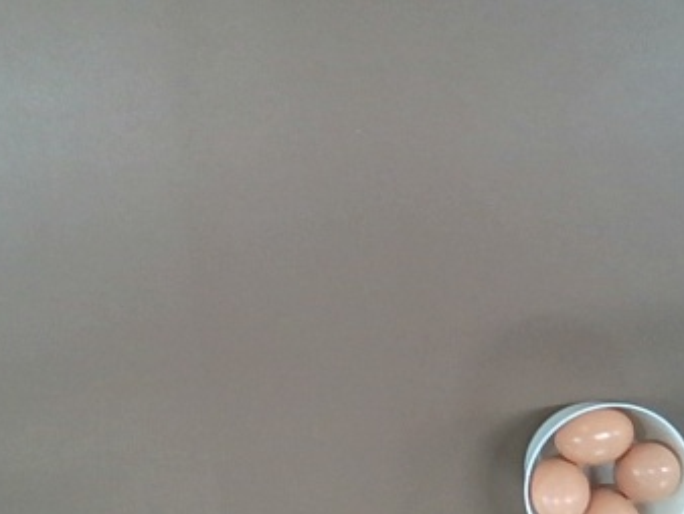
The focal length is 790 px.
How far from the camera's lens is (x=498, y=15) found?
54.1 cm

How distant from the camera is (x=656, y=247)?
1.830ft

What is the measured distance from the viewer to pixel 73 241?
55.0 centimetres

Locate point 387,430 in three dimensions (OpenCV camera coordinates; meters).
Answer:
(0.033, 0.127, 0.567)

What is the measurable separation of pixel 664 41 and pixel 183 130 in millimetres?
337

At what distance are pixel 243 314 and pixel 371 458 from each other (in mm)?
141

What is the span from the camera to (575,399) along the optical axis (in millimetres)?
567

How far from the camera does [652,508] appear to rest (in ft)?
1.78

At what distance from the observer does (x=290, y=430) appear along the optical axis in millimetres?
566

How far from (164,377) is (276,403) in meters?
0.08

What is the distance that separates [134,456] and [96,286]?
5.02 inches

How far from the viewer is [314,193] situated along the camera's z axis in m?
0.55

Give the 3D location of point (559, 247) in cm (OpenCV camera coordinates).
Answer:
(15.4, -0.6, 55.7)

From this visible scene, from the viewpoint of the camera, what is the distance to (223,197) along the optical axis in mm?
549

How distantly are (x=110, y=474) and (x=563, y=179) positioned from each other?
39.0cm

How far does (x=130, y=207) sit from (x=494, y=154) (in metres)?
0.26

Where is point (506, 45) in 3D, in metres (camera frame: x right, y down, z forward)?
(0.113, -0.144, 0.543)

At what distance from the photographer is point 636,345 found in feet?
1.85
